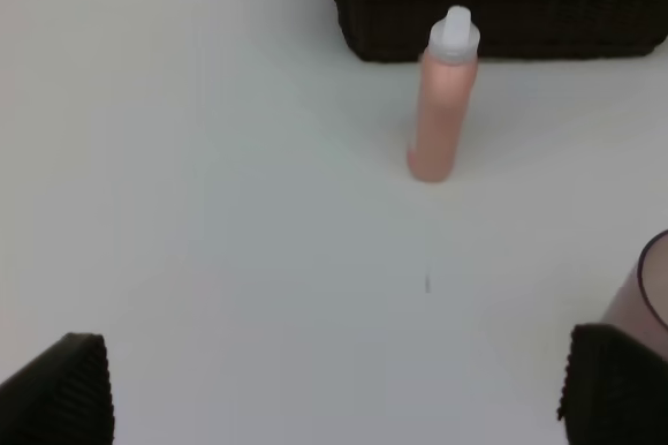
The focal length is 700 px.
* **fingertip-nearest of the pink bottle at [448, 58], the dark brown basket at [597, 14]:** the pink bottle
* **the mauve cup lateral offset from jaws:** right by 131 mm
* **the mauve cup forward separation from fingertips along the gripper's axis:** 140 mm
